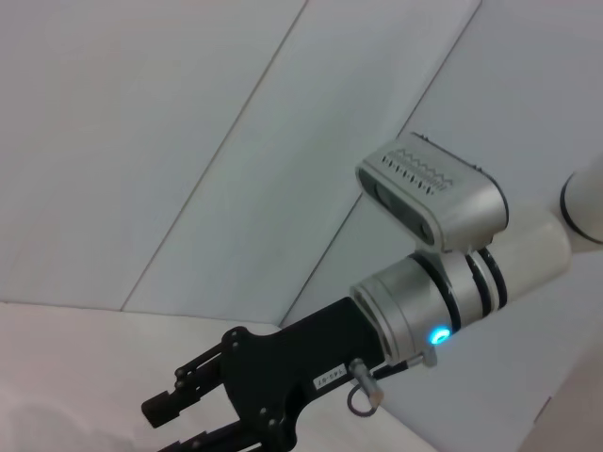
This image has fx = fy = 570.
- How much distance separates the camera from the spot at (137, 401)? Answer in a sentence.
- Relative to the camera, the spot at (137, 401) sits at a depth of 461mm.
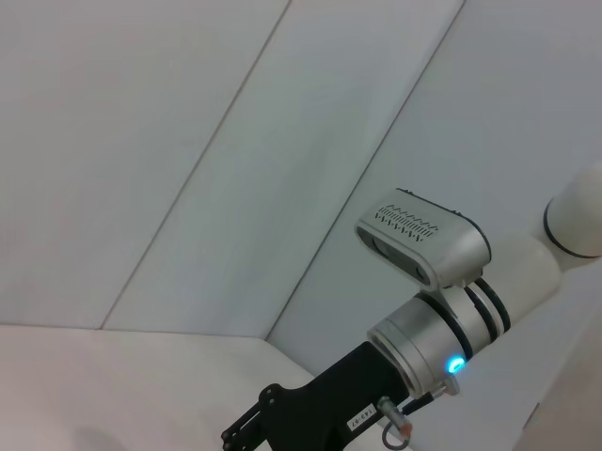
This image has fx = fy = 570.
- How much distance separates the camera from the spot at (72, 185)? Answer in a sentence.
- Relative to the camera, the spot at (72, 185) sits at a depth of 474mm.
